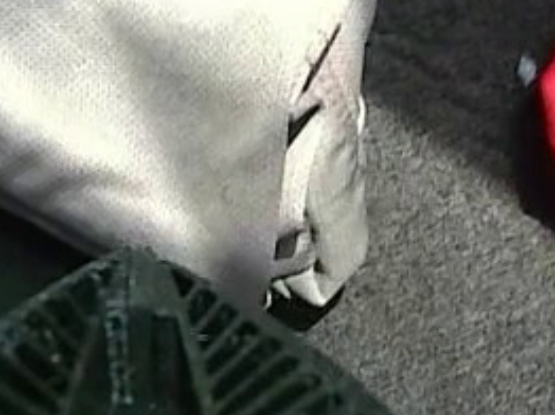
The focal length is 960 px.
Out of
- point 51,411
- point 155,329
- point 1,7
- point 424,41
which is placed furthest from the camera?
point 424,41

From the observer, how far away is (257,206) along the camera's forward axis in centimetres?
22.1

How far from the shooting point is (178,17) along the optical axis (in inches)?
8.31

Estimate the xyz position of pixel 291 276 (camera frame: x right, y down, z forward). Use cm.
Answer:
(0.3, 1.7, 24.0)

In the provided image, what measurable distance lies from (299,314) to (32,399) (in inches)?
6.46

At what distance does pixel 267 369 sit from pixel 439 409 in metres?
0.176

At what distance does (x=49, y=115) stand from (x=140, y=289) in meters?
0.098

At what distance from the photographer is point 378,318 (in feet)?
0.879

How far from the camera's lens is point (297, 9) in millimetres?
211

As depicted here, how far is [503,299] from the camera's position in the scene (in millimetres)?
276

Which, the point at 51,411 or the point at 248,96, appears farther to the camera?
the point at 248,96

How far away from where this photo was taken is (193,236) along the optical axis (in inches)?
8.80

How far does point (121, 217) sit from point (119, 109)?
0.084ft

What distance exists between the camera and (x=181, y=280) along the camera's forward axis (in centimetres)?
13.2

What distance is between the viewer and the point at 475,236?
271 millimetres

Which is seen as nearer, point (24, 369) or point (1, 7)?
point (24, 369)

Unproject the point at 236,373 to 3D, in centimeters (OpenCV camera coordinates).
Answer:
(-0.5, 1.8, 10.9)

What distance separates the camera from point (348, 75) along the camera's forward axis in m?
0.225

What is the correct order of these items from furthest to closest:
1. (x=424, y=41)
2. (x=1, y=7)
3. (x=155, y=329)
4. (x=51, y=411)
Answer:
(x=424, y=41) > (x=1, y=7) > (x=155, y=329) > (x=51, y=411)

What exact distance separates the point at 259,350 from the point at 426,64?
0.163 m

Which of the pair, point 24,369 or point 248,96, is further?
point 248,96

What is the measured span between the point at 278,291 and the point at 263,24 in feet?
0.242

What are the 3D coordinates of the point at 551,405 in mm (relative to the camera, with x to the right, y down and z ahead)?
(76, 55, 284)
